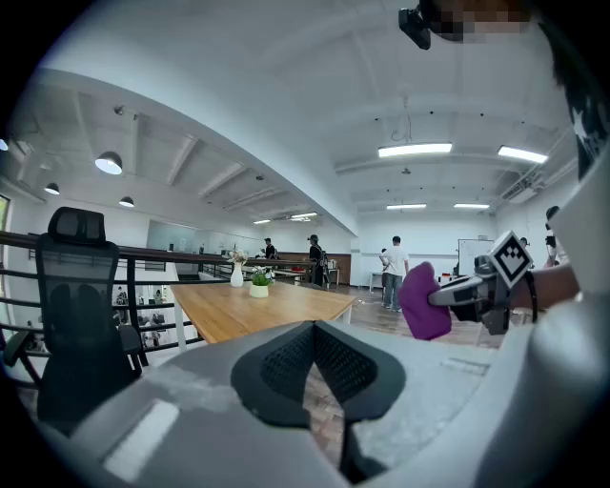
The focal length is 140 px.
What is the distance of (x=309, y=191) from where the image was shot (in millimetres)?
2455

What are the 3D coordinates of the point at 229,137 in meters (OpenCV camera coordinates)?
(-0.789, -1.097, 1.122)

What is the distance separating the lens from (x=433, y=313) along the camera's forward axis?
209mm

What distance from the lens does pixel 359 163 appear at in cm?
315.2

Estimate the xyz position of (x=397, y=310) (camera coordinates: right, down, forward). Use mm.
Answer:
(2080, 1464, 2879)

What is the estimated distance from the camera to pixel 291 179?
2013mm

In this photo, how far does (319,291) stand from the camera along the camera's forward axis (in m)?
1.210

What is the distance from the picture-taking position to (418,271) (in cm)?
24.2

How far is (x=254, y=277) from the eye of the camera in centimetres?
89.0

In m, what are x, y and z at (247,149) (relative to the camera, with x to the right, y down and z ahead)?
(-0.668, -1.077, 1.324)

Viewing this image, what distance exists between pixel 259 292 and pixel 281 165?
5.669ft

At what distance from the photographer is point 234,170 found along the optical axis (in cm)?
368.9

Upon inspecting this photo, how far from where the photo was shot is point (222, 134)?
41.61 inches

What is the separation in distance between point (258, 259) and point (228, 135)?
4.527ft
